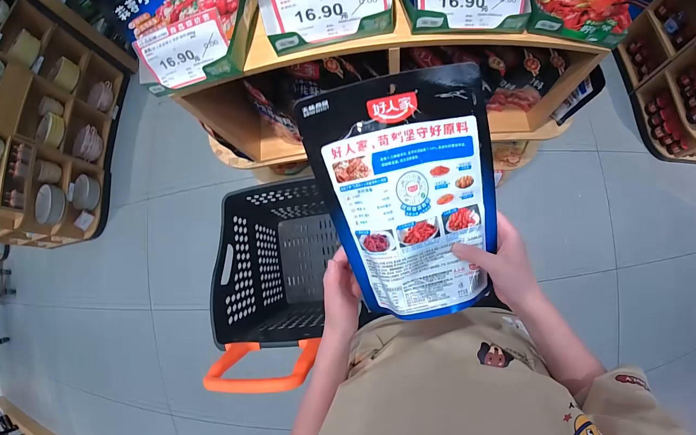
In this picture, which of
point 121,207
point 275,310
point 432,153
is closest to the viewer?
point 432,153

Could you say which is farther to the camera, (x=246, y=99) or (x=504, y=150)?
(x=504, y=150)

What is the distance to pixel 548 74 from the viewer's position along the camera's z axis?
0.54 meters

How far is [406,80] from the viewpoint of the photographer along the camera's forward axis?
0.950ft

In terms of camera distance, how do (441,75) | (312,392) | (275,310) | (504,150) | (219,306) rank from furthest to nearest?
(275,310), (504,150), (219,306), (312,392), (441,75)

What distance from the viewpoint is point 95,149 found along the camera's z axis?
1.78 metres

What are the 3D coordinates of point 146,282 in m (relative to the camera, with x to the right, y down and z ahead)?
(-1.210, 0.352, 1.670)

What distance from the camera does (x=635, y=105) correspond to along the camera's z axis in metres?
1.37

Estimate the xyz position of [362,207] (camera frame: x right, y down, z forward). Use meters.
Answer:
(0.015, -0.010, 0.339)

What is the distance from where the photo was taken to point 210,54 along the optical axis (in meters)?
0.40

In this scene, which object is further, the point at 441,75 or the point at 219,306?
the point at 219,306

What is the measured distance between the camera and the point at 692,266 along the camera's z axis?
1.11 meters

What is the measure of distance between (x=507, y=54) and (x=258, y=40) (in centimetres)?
43.5

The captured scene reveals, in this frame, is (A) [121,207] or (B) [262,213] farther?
(A) [121,207]

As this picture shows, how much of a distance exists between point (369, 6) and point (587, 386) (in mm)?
541

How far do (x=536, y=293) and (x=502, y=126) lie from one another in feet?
1.96

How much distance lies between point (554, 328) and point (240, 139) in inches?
27.72

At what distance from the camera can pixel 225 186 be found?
1768 mm

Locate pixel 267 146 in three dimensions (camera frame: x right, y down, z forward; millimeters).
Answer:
(-214, -187, 846)

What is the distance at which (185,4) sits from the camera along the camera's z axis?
34.6 centimetres

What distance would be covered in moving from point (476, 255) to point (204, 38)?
1.448ft

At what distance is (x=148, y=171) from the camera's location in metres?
1.80

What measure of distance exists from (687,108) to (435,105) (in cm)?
180.1
